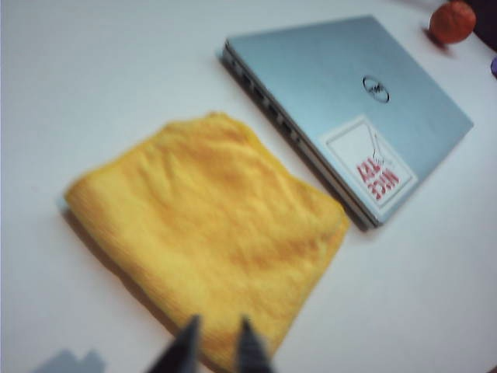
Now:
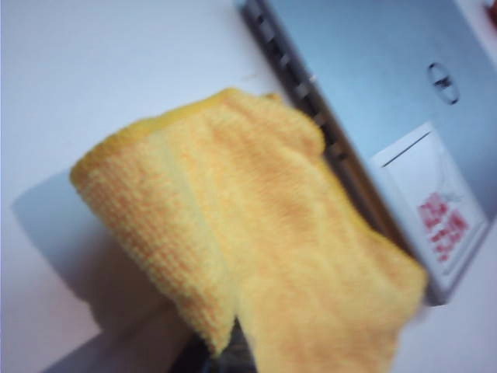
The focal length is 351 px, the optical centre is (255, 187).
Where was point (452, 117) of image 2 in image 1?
[383, 110]
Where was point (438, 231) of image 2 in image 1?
[372, 182]
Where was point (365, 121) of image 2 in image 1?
[311, 117]
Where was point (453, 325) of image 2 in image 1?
[397, 247]
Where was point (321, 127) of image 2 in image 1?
[282, 123]
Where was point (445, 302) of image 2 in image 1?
[381, 226]
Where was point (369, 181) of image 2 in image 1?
[317, 153]
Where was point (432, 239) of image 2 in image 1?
[367, 187]
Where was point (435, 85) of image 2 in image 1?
[369, 91]
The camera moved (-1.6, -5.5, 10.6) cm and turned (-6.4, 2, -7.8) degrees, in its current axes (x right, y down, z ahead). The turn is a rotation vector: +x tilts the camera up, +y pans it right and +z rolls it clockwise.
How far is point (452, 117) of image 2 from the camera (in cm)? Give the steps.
Same point in image 1: (383, 110)
Lens distortion: small
With the camera's turn undone = (383, 110) rotated by (6.4, -2, 7.8) degrees = (385, 87)
Disparity in x = 385 - 452 = -67 px
Pixels from centre = 385 - 255 = 130 px
Depth = (focal length × move right - pixels from centre × move ahead) / disparity = (351 × (-1.6) - 130 × 10.6) / (-67) = (-561.6 - 1378) / (-67) = -1939.6 / (-67) = 28.9 cm
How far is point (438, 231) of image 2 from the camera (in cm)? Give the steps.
Same point in image 1: (372, 182)
Lens distortion: small
With the camera's turn undone = (372, 182) rotated by (6.4, -2, 7.8) degrees = (361, 158)
Disparity in x = 361 - 438 = -77 px
Pixels from centre = 361 - 255 = 106 px
Depth = (focal length × move right - pixels from centre × move ahead) / disparity = (351 × (-1.6) - 106 × 10.6) / (-77) = (-561.6 - 1123.6) / (-77) = -1685.2 / (-77) = 21.9 cm
